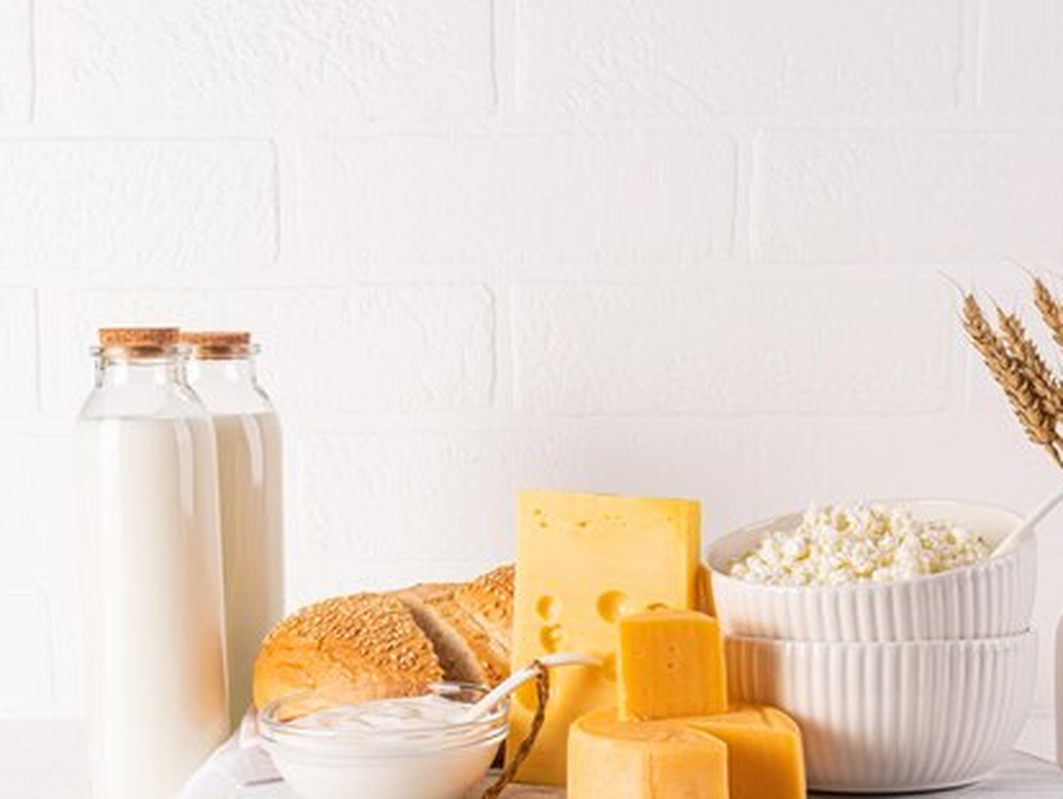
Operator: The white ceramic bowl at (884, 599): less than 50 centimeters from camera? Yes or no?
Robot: No
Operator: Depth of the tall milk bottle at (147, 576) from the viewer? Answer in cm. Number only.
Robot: 112.8
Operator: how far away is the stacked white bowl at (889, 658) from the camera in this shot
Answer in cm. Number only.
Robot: 109.5
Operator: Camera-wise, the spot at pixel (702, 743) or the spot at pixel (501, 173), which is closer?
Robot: spot at pixel (702, 743)
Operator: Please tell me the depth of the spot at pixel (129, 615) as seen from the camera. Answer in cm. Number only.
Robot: 113.1
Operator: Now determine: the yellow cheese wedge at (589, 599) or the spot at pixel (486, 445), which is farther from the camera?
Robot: spot at pixel (486, 445)
